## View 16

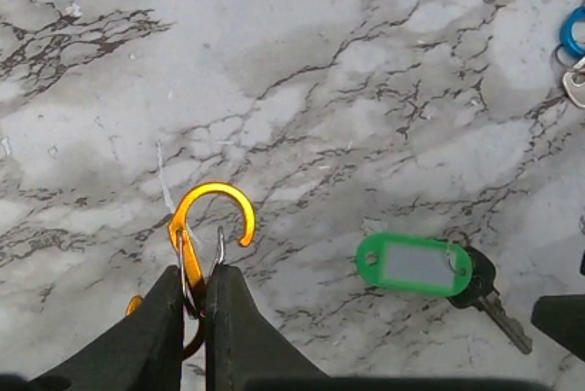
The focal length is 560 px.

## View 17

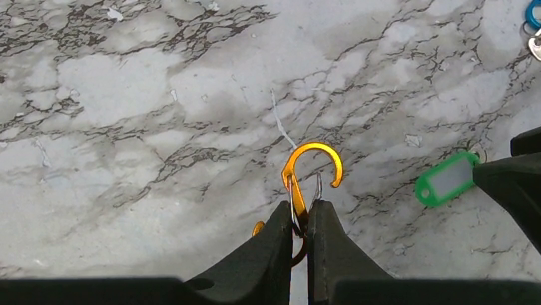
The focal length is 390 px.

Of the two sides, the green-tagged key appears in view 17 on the right.
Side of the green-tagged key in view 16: right.
